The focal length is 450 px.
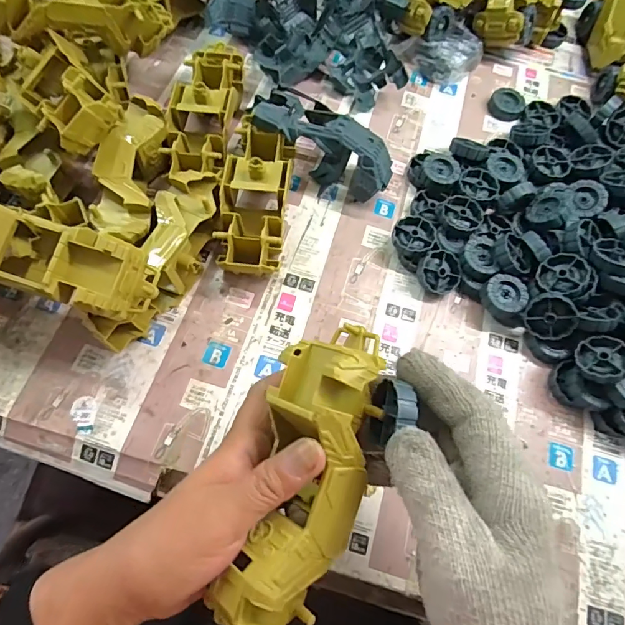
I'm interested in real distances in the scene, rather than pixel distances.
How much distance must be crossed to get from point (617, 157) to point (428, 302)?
26.2 cm

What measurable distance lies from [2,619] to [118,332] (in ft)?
0.631

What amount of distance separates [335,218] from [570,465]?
0.968 feet

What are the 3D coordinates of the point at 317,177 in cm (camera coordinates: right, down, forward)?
(0.5, -13.7, 45.4)

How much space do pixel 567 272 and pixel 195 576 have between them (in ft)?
1.182

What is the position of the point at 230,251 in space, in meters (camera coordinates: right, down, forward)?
(-0.068, -0.051, 0.377)

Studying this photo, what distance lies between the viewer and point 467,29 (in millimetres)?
522

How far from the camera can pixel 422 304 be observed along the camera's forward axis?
41.2 cm

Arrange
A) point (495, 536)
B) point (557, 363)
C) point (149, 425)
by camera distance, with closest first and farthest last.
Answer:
point (495, 536) → point (149, 425) → point (557, 363)

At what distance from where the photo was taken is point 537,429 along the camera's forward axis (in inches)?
14.85

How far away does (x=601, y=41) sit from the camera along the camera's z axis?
1.739 feet

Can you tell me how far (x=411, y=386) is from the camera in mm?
253

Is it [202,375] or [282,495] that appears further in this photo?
[202,375]

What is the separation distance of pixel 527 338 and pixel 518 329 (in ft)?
0.036

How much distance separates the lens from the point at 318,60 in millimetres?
508

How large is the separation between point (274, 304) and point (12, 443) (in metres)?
0.238

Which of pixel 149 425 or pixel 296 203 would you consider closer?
pixel 149 425

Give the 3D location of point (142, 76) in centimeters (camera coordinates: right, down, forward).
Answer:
(-19.3, -26.9, 51.2)

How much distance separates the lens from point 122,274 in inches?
12.22

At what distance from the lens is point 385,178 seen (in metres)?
0.424

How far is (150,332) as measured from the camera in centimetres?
38.1

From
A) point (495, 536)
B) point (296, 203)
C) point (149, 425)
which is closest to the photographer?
point (495, 536)
